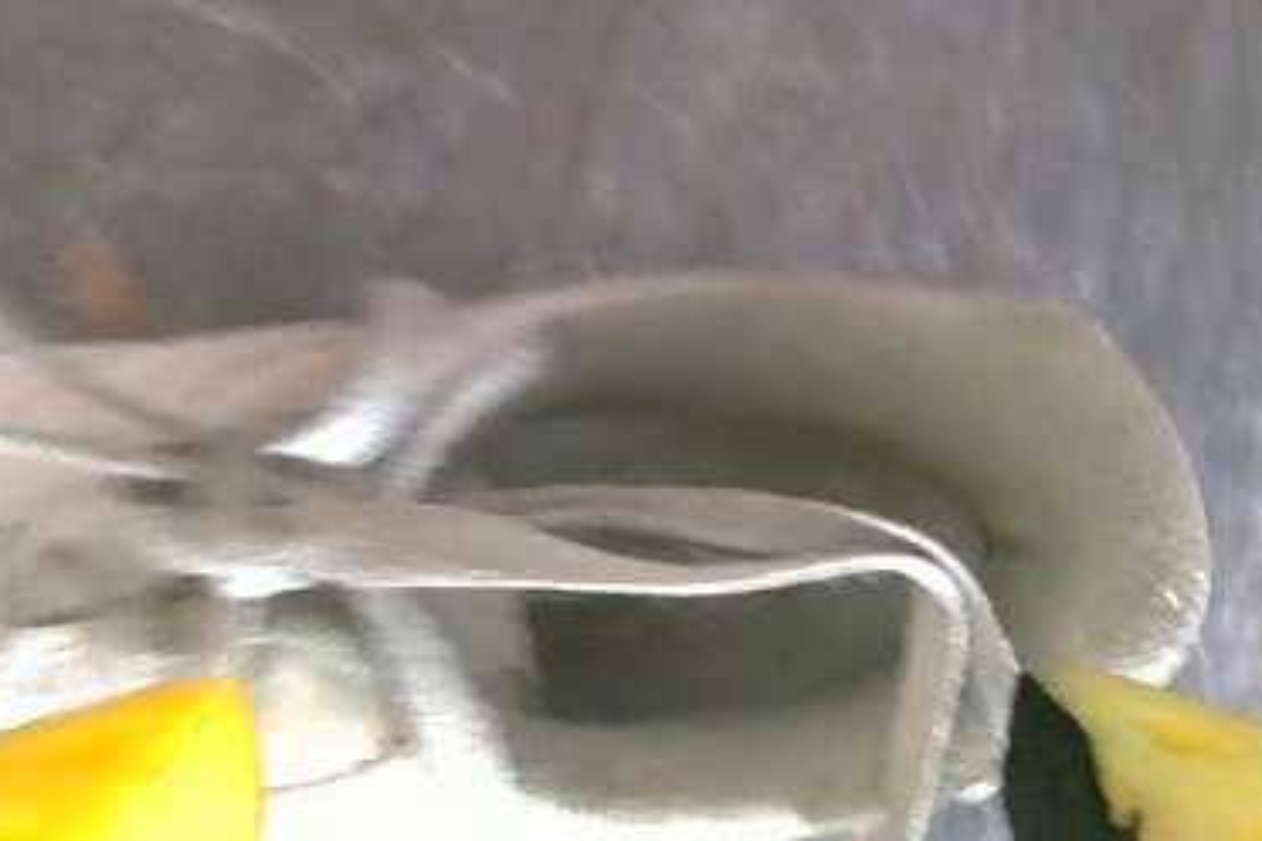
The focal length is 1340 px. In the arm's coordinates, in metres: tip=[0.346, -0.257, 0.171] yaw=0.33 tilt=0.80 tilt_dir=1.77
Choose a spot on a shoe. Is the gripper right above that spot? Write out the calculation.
Shoe: at (714, 523)
Going straight down, the gripper lands at: (567, 732)
Offset right in the picture ≈ 0.015 m
Offset up in the picture ≈ 0.021 m
Picture right, in the arm's axes = (cos(yaw), sin(yaw)) = (cos(0.33), sin(0.33)) = (0.946, 0.324)
Picture up, in the arm's axes = (-sin(yaw), cos(yaw)) = (-0.324, 0.946)
Move = offset right × picture right + offset up × picture up = 0.015 × (0.946, 0.324) + 0.021 × (-0.324, 0.946) = (0.007, 0.025) m
Goal = tip + move = (0.346, -0.257) + (0.007, 0.025) = (0.353, -0.232) m
Distance to move = √(0.007² + 0.025²) = 0.026 m
Lined up (within 0.02 m)? 0.026 ≥ 0.02, so no
